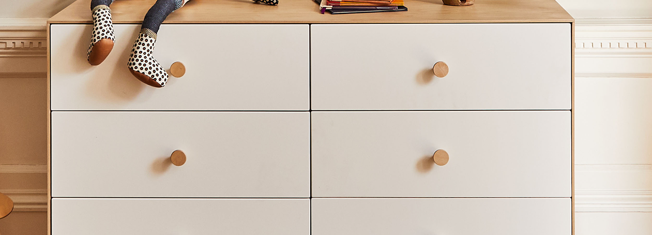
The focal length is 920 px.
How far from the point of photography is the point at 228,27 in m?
2.07

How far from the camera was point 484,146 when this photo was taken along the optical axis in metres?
2.08

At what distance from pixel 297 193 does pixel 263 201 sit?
0.08 metres

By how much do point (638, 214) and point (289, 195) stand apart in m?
1.11

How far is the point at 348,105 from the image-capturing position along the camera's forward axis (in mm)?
2088

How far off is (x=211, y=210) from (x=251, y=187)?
107 mm

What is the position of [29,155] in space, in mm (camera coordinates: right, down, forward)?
(-864, 110, 2725)

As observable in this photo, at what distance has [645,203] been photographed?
2.62 metres

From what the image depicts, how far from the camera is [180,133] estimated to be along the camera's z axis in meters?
2.12

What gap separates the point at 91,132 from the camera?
2.13m

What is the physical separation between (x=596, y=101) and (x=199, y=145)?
117cm

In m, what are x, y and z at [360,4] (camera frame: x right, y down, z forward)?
(0.08, -0.26, 2.15)

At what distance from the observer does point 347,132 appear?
82.8 inches

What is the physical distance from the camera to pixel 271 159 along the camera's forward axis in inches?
83.7

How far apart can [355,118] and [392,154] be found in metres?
0.12

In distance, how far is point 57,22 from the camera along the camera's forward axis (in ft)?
6.85

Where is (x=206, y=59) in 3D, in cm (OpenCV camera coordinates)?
(-27, -13, 208)

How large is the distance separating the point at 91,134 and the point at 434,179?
793 millimetres
